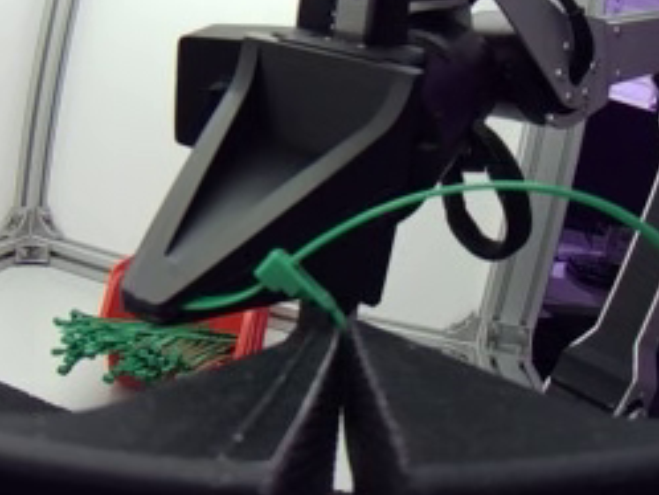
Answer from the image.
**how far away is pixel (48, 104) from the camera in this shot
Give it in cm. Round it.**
82

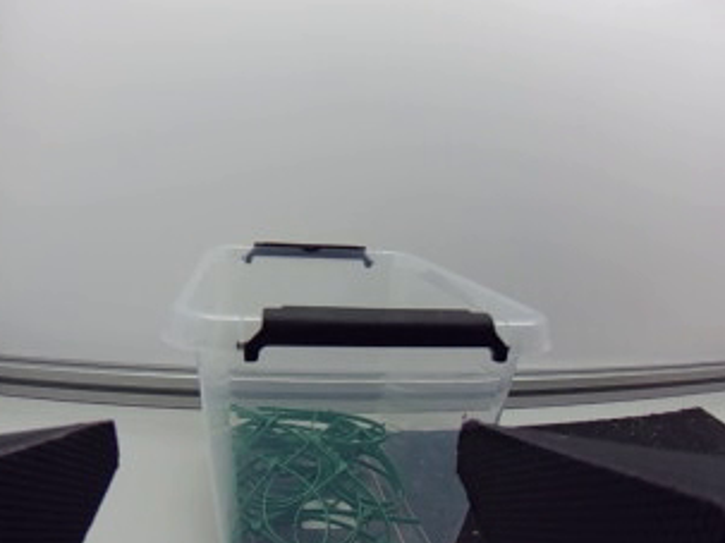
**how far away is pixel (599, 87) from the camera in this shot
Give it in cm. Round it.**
66

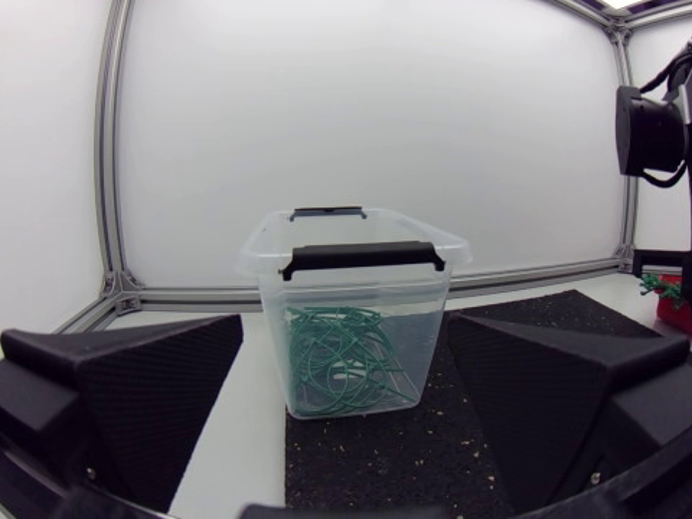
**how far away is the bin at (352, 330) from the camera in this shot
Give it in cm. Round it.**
26

